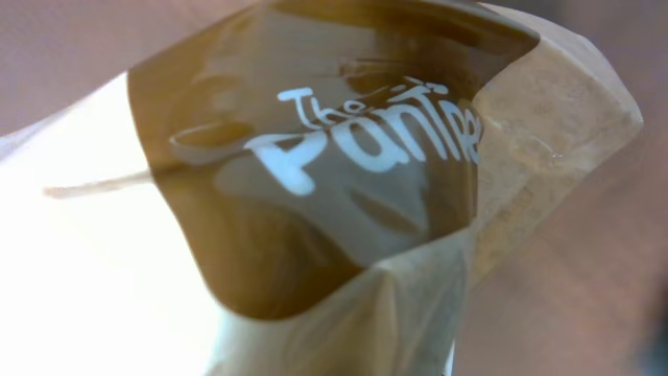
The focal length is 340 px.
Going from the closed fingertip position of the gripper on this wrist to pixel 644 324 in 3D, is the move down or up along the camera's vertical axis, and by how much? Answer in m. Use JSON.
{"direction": "down", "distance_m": 0.044}

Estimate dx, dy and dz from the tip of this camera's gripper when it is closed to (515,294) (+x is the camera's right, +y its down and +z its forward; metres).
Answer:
(0.102, 0.026, 0.095)

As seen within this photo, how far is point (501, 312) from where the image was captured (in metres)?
0.191

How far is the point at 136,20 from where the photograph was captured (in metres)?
0.177

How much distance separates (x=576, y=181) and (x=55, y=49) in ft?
0.952

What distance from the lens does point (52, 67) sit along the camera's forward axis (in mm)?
179

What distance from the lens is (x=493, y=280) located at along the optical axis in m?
0.190

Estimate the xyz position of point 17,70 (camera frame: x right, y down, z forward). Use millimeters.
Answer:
(-169, -63, 178)

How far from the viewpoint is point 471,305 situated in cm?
19.0

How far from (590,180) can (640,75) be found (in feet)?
0.203

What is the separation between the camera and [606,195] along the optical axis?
18.7 cm

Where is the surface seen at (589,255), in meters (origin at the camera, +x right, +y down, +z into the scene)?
(0.143, 0.038, 0.189)

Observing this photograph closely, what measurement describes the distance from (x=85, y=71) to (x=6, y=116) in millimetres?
49

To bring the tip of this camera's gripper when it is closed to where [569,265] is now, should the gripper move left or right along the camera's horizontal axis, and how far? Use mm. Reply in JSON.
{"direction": "right", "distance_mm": 133}

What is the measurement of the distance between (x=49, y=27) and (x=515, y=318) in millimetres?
299

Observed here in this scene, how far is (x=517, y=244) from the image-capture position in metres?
0.188

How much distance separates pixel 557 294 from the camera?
191mm

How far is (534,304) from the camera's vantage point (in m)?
0.191

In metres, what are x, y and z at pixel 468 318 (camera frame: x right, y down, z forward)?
(0.075, 0.073, 0.191)

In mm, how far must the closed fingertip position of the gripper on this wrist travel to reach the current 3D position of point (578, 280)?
169

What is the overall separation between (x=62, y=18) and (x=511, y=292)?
0.286 meters
